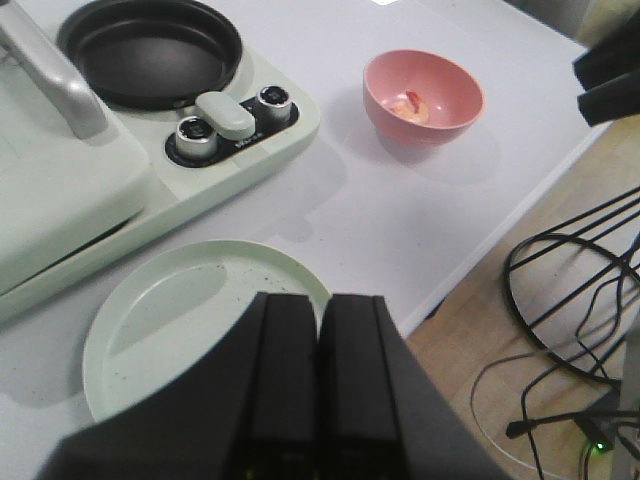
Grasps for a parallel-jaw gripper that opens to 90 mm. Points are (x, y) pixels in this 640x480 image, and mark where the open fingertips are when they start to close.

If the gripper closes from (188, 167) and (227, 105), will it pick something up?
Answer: Yes

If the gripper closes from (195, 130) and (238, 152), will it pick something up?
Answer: No

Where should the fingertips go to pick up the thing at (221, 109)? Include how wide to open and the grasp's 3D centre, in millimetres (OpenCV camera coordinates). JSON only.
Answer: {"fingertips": [[164, 131], [261, 136]], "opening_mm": 81, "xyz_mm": [-92, -74, 425]}

